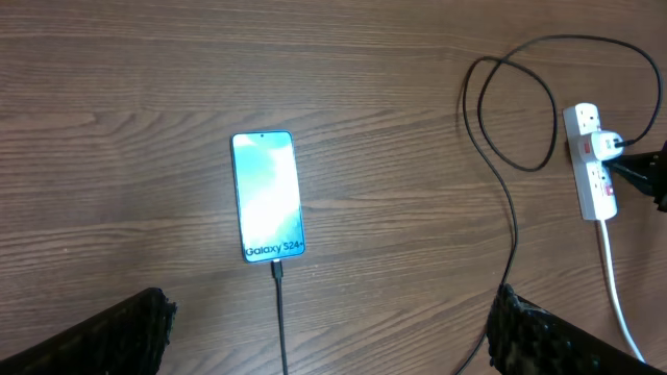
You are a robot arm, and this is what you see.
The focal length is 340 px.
**Question:** Relative to the gripper, is the phone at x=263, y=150 on the left? (yes/no)
**Answer:** yes

**Question:** How far ahead of your fingertips is the phone, counting only the way the gripper faces in mm? Just the number.
**Answer:** 322

